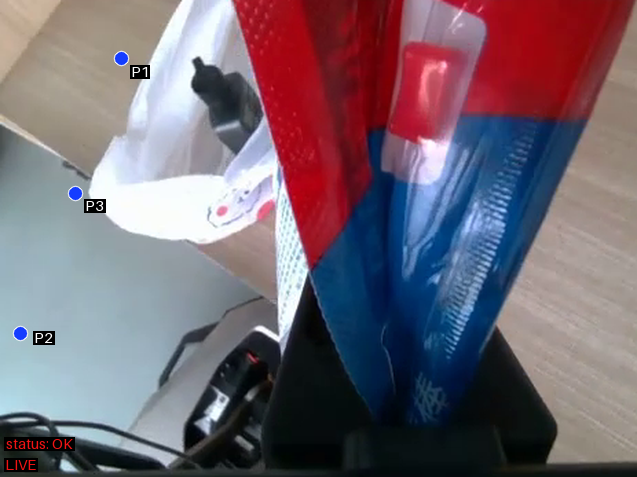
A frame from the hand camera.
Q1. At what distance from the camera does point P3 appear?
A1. 1.60 metres.

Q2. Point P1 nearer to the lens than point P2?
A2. Yes.

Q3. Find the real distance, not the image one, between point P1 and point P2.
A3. 1.21 metres.

